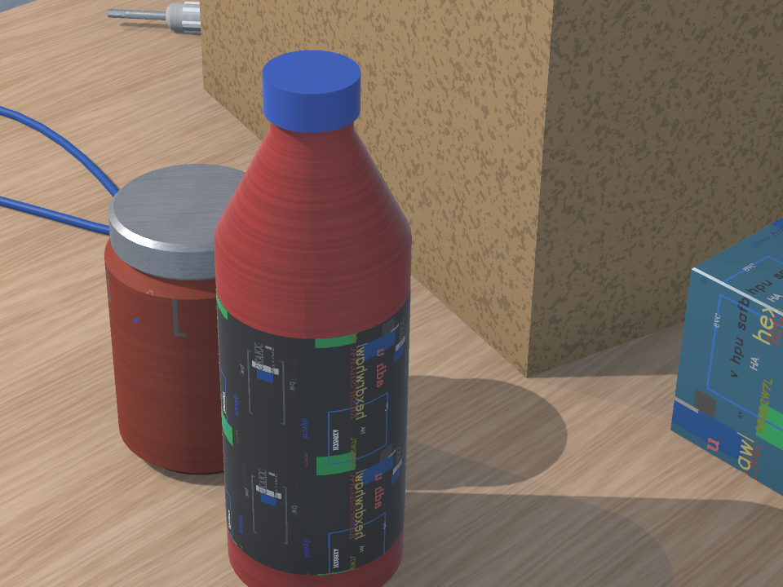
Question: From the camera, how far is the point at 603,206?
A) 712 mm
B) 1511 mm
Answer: A) 712 mm

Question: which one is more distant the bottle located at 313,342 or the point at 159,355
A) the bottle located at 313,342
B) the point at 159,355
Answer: B) the point at 159,355

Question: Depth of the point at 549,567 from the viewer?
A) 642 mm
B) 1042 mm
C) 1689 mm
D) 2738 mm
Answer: A) 642 mm

